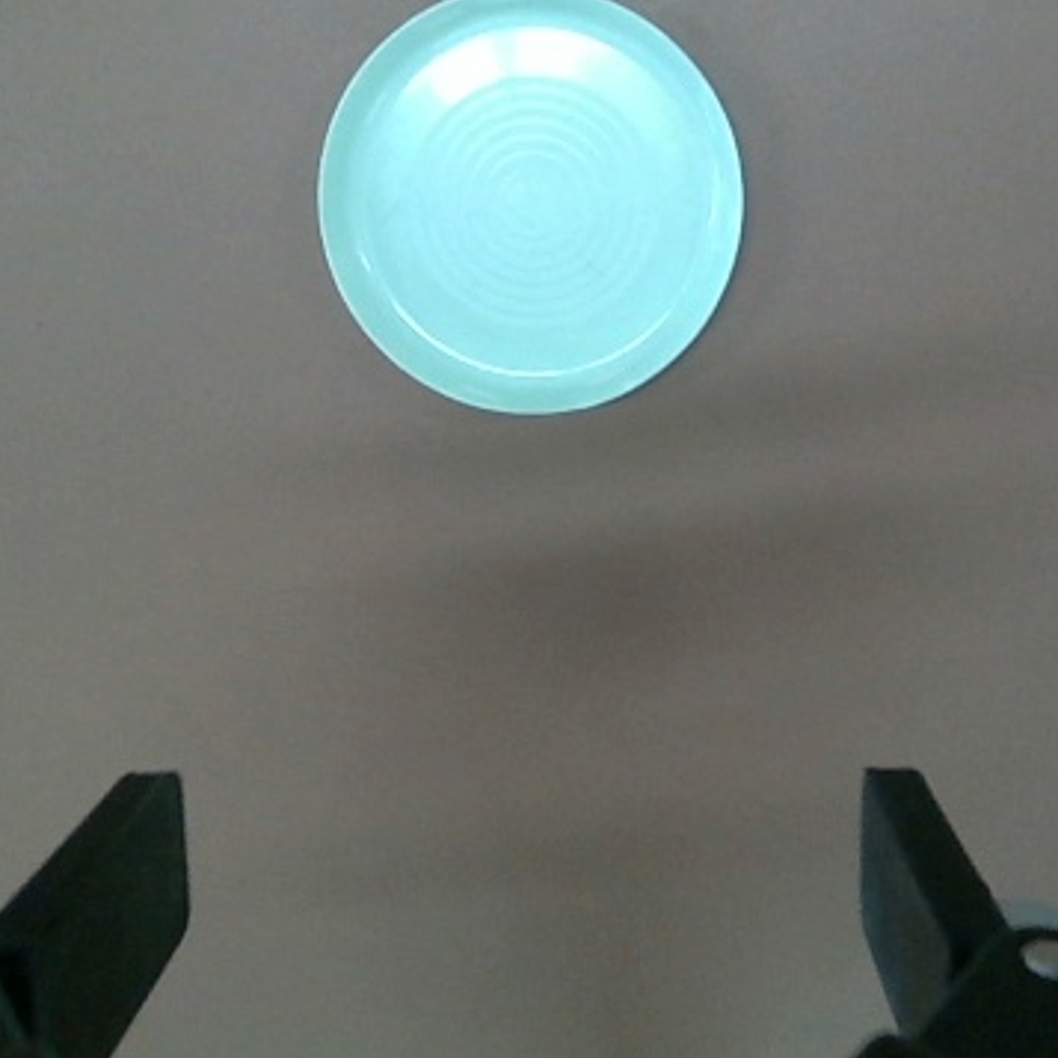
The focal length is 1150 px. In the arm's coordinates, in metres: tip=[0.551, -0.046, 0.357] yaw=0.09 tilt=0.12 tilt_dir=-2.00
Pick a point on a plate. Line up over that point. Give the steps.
Plate: pixel (531, 188)
Going straight down, the gripper lands at: (622, 344)
Error right in the image ~ -0.039 m
Error up in the image ~ 0.071 m
Image right, in the arm's axes = (cos(yaw), sin(yaw)) = (cos(0.09), sin(0.09)) = (0.996, 0.090)
Image up, in the arm's axes = (-sin(yaw), cos(yaw)) = (-0.090, 0.996)
Move = error right * image right + error up * image up = -0.039 * (0.996, 0.090) + 0.071 * (-0.090, 0.996) = (-0.045, 0.067) m
Goal = tip + move = (0.551, -0.046) + (-0.045, 0.067) = (0.506, 0.021) m
Length of the move = sqrt((-0.045)**2 + 0.067**2) = 0.081 m
Lined up before moving (within 0.02 m)? 0.081 >= 0.02, so no
